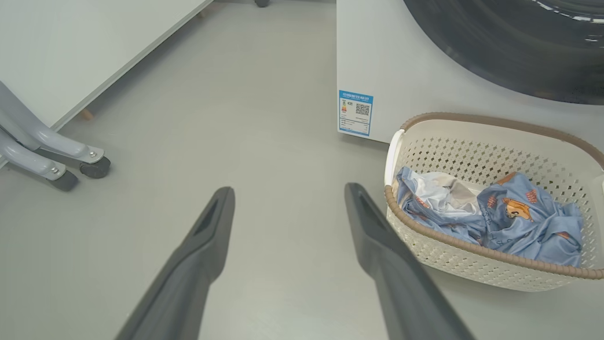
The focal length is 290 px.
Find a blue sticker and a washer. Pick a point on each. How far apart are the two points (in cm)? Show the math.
Blue sticker: pixel (357, 113), depth ~ 56.8 cm
Washer: pixel (394, 42), depth ~ 43.1 cm
Offset in the image plane ~ 8.9 cm
Depth offset = 56.8 - 43.1 = 13.7 cm
Distance = sqrt(offset in the image plane**2 + depth offset**2) = sqrt(8.9**2 + 13.7**2) = 16.3 cm
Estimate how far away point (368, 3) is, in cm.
40.6
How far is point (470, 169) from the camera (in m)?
0.496
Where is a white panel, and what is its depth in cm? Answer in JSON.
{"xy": [58, 7], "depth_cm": 65.0}
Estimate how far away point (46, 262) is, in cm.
55.2
